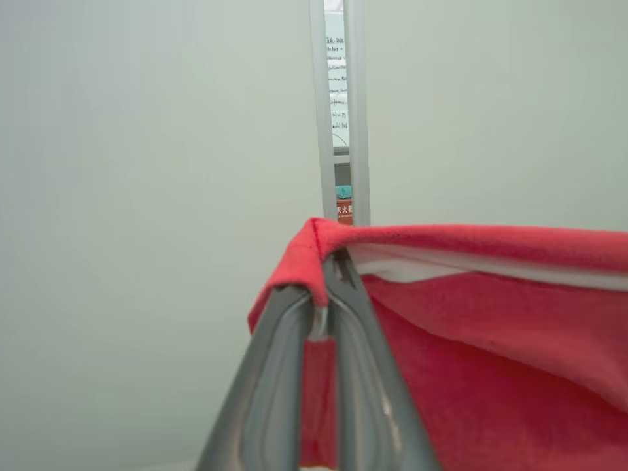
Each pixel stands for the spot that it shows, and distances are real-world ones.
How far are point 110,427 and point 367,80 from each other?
0.871 metres

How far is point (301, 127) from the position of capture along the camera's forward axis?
0.636 metres

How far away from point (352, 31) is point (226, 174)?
15.27 inches

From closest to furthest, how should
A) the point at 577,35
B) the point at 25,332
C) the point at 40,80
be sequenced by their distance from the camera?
the point at 40,80 < the point at 25,332 < the point at 577,35

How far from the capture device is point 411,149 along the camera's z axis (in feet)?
2.291

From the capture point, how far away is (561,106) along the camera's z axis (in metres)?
0.760

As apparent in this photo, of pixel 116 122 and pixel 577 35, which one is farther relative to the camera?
pixel 577 35

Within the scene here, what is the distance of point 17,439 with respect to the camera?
0.576 metres

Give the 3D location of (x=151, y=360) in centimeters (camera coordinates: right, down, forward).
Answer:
(-31.8, 24.6, 62.0)

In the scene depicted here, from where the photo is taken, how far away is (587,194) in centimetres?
81.5

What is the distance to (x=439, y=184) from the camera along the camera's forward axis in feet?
2.375

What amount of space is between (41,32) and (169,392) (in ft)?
2.303

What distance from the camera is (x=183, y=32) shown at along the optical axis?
56.2 centimetres

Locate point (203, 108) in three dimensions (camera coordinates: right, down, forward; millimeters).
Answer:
(-207, -239, 588)

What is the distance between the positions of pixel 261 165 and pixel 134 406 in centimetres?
53.9

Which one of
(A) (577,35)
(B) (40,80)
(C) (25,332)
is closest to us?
(B) (40,80)

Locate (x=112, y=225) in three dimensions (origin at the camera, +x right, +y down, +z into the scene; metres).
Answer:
(-0.371, -0.019, 0.575)

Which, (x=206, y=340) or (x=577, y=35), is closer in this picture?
(x=206, y=340)

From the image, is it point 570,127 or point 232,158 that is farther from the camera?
point 570,127

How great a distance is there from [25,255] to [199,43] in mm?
498

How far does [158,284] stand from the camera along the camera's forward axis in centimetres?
60.7

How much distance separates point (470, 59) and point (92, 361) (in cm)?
100.0

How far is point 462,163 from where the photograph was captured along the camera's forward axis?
72.9cm
